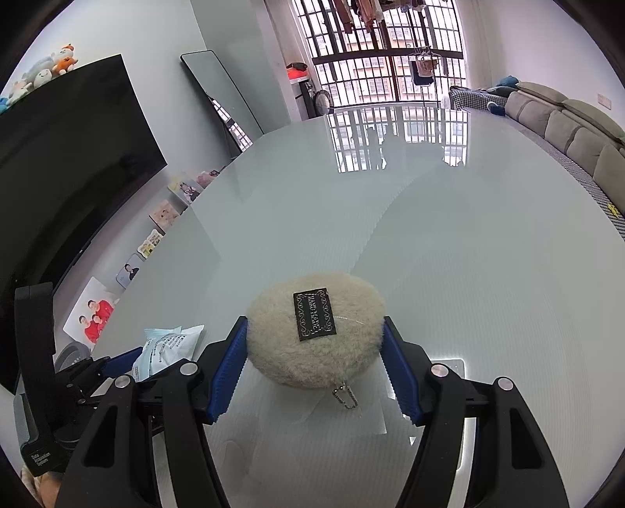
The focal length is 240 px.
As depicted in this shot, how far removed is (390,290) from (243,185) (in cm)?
36.1

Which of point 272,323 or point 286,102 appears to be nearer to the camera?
point 272,323

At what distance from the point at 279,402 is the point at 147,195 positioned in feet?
4.449

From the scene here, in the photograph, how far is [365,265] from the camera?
0.738 feet

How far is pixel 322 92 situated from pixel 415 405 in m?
3.380

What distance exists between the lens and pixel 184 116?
4.094 feet

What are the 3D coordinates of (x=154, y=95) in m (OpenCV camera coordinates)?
(-0.994, -1.065, 0.953)

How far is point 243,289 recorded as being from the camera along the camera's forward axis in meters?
0.241

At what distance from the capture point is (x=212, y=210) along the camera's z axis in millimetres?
399

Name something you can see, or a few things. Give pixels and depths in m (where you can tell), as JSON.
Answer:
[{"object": "small ball chain", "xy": [345, 398]}, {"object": "beige sofa", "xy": [574, 122]}, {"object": "dark television", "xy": [59, 167]}, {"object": "round cream fluffy pouch", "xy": [312, 340], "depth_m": 0.098}, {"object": "black label", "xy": [314, 314], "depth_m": 0.104}]

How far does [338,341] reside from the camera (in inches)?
3.85

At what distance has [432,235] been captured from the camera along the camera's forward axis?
9.04 inches

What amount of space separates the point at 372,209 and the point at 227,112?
1.800 m

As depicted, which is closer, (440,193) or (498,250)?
(498,250)

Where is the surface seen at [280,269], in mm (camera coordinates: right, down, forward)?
(-34, 3, 249)

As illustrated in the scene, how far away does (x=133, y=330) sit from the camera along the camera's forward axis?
0.780 ft

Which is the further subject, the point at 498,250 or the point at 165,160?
the point at 165,160

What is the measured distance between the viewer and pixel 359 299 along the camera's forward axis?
110 millimetres
